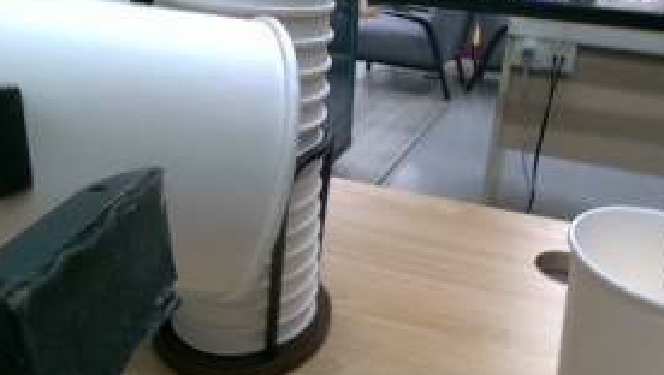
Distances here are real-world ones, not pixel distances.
pixel 581,102 to pixel 13,66 straight line: 156.8 cm
pixel 508,344 distance to camera: 32.4 cm
range to pixel 542,210: 194.1 cm
